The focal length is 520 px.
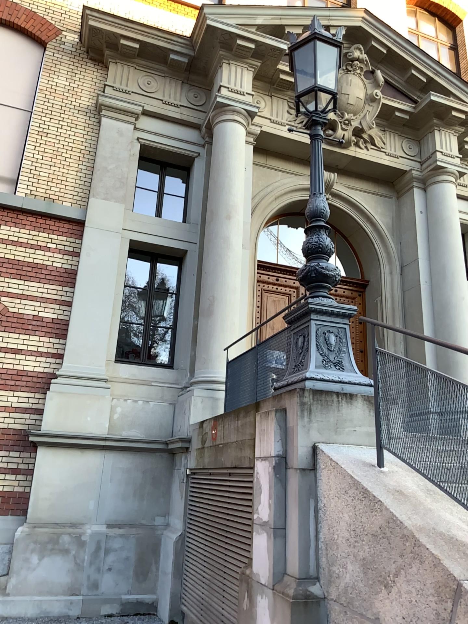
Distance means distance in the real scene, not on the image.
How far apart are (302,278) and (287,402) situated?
1213mm

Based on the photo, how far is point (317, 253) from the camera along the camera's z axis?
14.8 feet

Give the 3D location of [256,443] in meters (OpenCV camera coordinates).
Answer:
(0.17, 1.04, 3.91)

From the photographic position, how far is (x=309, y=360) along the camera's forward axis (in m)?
4.07

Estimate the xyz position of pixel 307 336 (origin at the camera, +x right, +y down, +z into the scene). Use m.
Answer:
(0.60, 0.25, 4.18)

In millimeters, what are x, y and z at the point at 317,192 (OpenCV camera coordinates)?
(768, -1034, 4738)

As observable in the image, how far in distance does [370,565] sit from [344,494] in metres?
0.46

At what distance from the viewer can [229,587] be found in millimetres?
4508

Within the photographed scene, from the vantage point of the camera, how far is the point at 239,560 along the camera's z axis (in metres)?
4.43

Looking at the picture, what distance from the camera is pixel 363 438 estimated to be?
3.67m

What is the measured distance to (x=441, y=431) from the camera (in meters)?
2.92

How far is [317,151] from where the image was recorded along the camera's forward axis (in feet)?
15.7

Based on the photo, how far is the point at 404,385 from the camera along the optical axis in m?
3.28

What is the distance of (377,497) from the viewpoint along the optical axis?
289cm

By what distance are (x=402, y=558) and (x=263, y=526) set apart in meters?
1.17
